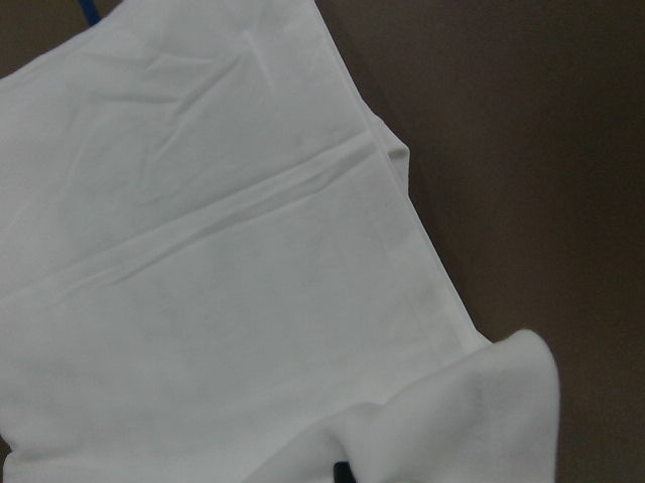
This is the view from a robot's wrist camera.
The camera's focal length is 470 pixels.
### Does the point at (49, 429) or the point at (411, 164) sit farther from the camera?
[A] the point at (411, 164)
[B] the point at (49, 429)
B

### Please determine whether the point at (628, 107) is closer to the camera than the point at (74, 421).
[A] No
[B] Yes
B

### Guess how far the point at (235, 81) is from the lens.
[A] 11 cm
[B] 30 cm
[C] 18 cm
B

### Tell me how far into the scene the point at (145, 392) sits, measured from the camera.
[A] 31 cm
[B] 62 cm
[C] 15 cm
A

